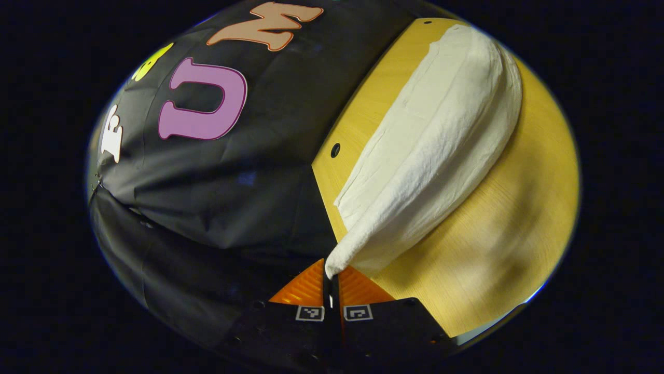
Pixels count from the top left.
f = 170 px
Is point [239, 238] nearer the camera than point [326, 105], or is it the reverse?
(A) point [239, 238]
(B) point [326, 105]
B
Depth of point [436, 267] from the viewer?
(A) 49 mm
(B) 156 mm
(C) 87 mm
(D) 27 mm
B
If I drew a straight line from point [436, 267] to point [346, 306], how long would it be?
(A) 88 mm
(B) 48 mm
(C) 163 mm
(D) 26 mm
C
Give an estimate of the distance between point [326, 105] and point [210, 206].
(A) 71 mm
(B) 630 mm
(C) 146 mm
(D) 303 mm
B
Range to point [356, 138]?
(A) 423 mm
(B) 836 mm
A
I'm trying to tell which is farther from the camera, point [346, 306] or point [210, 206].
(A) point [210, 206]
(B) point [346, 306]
A
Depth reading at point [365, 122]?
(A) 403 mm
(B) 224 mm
A
